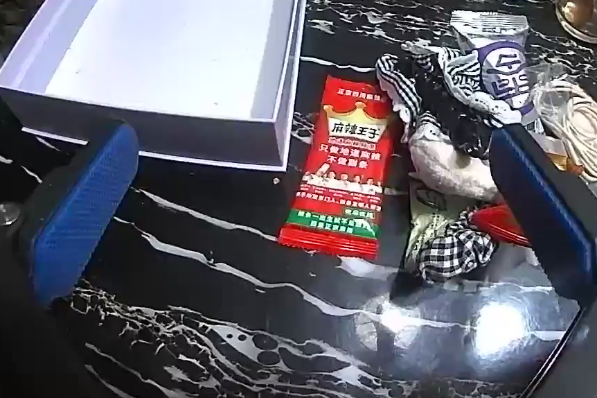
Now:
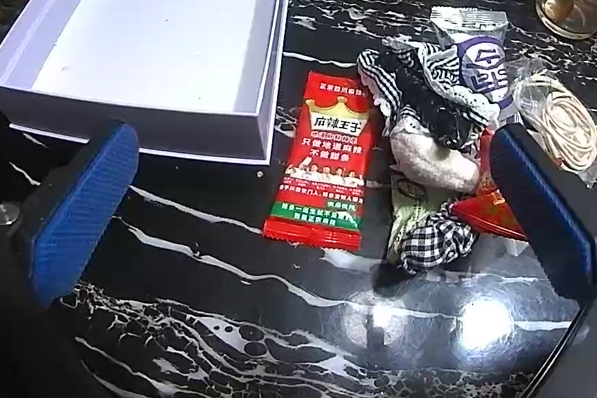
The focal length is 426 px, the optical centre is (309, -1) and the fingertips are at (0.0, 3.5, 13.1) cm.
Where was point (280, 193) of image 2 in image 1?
[297, 200]
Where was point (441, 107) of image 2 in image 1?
[462, 114]
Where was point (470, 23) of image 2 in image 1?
[490, 28]
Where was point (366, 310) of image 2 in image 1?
[381, 319]
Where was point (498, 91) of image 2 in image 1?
[519, 97]
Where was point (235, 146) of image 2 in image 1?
[252, 152]
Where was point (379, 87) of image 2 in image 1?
[398, 93]
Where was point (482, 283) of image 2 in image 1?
[500, 292]
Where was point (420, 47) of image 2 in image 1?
[440, 52]
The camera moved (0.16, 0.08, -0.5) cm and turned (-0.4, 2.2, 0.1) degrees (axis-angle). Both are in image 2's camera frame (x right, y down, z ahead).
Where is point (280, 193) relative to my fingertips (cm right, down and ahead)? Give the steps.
In image 1: (297, 200)
Lens distortion: too large to triangulate
Depth by eye ~ 24.8 cm
Right of the camera ~ -1.8 cm
Down from the camera ~ 12.2 cm
Offset = (right, down, depth) - fingertips = (-1.8, 12.2, 24.8) - (0.0, 3.5, 13.1) = (-1.8, 8.7, 11.7) cm
Between the fingers? no
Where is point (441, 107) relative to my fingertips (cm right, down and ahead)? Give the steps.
In image 1: (462, 114)
Lens distortion: too large to triangulate
Depth by eye ~ 22.8 cm
Right of the camera ~ 7.5 cm
Down from the camera ~ 6.1 cm
Offset = (right, down, depth) - fingertips = (7.5, 6.1, 22.8) - (0.0, 3.5, 13.1) = (7.5, 2.6, 9.7) cm
Between the fingers? no
